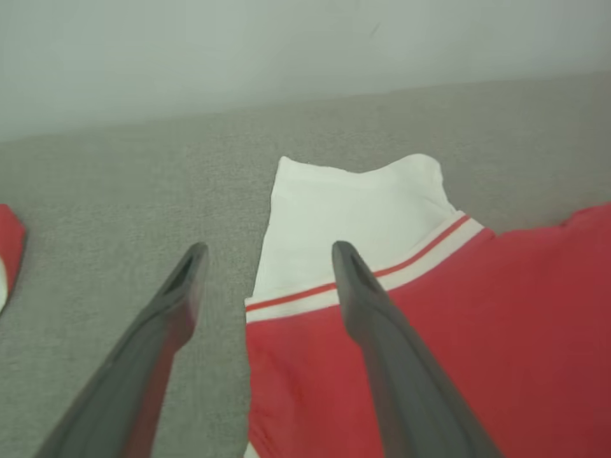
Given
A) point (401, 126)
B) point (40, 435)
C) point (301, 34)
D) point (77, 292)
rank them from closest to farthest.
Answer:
1. point (40, 435)
2. point (77, 292)
3. point (401, 126)
4. point (301, 34)

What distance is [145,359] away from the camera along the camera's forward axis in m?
0.064

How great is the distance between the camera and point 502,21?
477mm

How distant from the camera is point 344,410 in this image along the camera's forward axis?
153 mm

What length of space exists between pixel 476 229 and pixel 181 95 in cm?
39.1

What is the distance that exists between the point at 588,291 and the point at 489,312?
0.072 meters

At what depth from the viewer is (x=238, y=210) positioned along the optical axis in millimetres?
222

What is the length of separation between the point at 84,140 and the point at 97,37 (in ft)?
0.515

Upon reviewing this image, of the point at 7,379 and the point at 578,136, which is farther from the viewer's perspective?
the point at 578,136

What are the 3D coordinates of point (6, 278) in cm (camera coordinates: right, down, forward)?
(-18.7, 3.0, 16.6)

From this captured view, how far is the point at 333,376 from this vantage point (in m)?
0.163

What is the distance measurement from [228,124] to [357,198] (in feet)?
0.475

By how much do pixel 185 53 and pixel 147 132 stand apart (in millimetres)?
164

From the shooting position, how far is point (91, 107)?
385 millimetres

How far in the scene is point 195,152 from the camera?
0.259m

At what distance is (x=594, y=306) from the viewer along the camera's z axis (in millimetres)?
203

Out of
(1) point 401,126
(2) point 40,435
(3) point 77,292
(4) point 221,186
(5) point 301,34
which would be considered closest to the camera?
(2) point 40,435

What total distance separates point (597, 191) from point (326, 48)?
0.340m

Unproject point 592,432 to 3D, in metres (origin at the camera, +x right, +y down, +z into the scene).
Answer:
(0.145, 0.103, 0.158)

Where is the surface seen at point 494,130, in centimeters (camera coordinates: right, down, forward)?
(17.6, -9.2, 31.0)

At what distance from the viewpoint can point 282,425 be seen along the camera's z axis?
147mm

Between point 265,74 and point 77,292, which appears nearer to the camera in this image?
point 77,292

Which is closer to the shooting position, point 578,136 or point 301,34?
point 578,136
